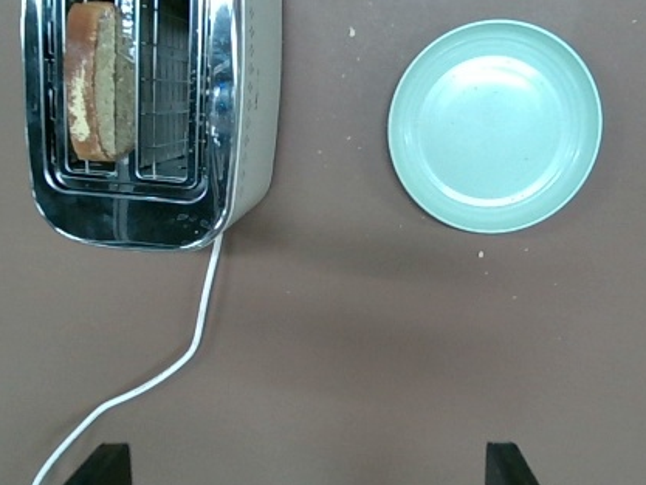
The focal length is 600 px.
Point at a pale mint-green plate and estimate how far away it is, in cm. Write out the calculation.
Position in the image: (496, 109)
Edges: (495, 20), (495, 233)
Size in pixels = 233 - 20 = 213 px
Actual size ~ 19.9 cm
Distance = focal length * actual size / size in pixels = 600 * 19.9 / 213 = 56.1 cm
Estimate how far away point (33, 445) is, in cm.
69.0
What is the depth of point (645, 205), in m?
0.593
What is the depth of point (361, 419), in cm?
66.1
